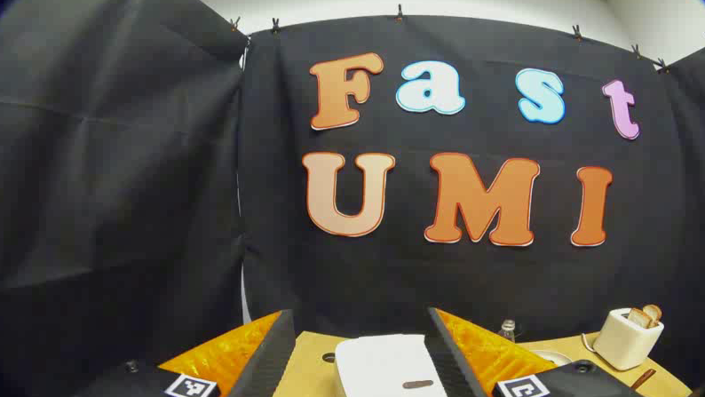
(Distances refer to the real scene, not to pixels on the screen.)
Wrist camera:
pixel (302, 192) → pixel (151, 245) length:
53.4 centimetres
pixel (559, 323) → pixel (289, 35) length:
151.9 centimetres
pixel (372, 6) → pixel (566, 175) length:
94.3 centimetres
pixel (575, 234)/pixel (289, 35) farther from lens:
pixel (289, 35)
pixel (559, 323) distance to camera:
69.7 centimetres
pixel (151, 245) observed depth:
64.0 centimetres
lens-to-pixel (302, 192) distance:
96.1 centimetres
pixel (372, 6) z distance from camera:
82.2 centimetres
